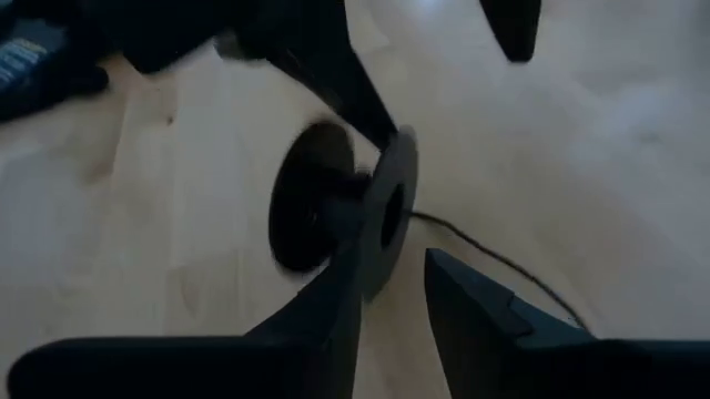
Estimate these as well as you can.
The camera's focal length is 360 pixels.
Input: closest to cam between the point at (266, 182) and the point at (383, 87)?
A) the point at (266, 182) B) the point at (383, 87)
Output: A
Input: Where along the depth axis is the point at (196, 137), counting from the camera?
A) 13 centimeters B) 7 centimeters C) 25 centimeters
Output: C
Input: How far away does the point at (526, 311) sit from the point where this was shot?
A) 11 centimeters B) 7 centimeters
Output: B
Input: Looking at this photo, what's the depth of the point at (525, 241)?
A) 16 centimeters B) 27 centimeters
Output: A
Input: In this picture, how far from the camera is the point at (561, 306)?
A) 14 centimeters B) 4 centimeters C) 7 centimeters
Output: A
